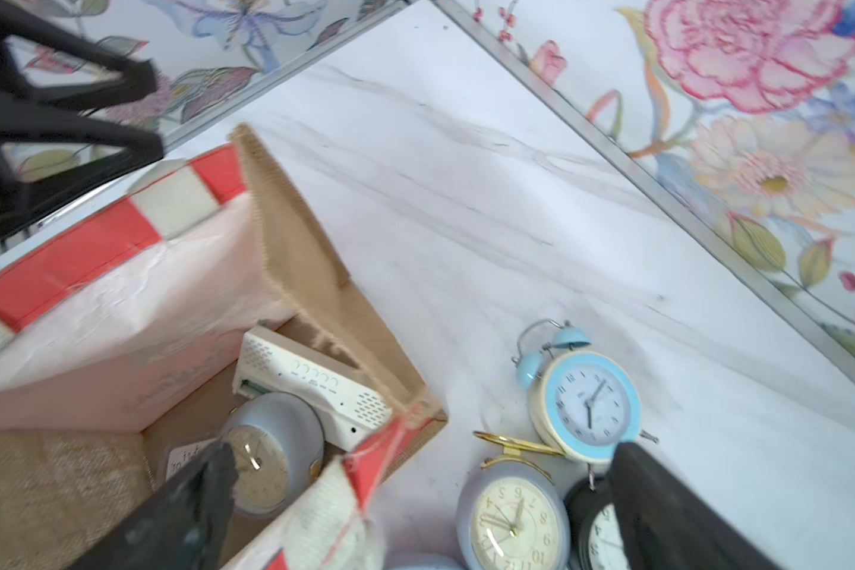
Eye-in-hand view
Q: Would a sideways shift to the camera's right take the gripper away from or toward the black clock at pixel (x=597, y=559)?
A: toward
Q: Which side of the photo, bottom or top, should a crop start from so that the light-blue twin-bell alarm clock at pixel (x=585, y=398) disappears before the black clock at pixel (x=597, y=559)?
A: top
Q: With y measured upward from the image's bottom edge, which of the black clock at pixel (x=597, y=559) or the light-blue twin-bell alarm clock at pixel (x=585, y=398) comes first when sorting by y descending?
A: the light-blue twin-bell alarm clock
